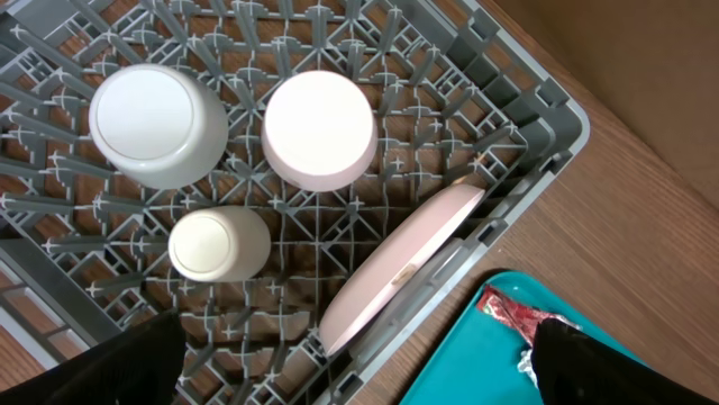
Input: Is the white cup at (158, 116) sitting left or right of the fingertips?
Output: Relative to my fingers, the white cup at (158, 116) is on my left.
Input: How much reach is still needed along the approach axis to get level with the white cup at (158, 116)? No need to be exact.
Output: The fingertips would draw level with the white cup at (158, 116) after a forward move of 24 centimeters.
